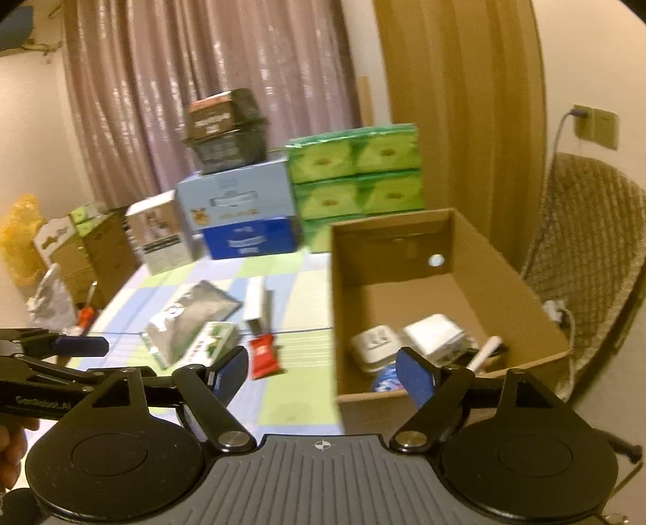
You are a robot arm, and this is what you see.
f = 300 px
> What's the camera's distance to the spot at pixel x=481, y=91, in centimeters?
Roughly 60.0 cm.
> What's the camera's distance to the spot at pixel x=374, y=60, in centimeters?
Roughly 68.3 cm.
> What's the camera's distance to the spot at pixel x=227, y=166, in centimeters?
Roughly 59.6 cm.
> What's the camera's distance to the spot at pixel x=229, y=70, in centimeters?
Roughly 123.0 cm.
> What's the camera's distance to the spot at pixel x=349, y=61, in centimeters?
Roughly 118.6 cm.
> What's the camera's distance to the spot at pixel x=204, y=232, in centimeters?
Roughly 67.7 cm.
